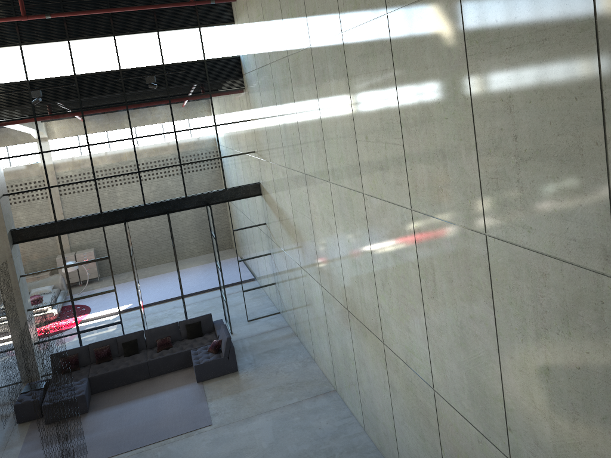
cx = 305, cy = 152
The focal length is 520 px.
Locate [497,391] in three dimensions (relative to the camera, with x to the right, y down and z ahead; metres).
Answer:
(1.88, 2.33, 5.11)

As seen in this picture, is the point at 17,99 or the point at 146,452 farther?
the point at 17,99

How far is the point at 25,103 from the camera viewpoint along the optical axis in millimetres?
12769

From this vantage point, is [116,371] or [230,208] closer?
[116,371]

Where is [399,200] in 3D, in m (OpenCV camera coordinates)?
(1.16, 0.59, 6.46)

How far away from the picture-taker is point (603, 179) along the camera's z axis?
11.5ft

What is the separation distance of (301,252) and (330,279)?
183 centimetres

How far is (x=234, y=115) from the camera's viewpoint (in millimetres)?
14310

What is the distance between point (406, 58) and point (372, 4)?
3.15ft

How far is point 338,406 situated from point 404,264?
508cm

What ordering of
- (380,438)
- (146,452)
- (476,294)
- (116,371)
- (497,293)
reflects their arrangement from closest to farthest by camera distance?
(497,293) → (476,294) → (380,438) → (146,452) → (116,371)

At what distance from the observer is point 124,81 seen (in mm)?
13417

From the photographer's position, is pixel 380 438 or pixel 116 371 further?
pixel 116 371

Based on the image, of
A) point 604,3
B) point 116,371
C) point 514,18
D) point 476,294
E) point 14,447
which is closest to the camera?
point 604,3

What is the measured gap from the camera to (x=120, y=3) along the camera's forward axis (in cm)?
1326

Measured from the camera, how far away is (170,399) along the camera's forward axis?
11323 millimetres

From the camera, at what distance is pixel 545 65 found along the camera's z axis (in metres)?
3.81

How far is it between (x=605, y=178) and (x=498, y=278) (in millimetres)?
1653

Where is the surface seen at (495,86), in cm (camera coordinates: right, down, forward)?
(159, -55, 437)

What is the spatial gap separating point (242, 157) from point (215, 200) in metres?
1.38

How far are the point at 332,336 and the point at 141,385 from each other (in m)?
5.00

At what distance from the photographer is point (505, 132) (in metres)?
4.36

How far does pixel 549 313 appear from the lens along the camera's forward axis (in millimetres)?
4220
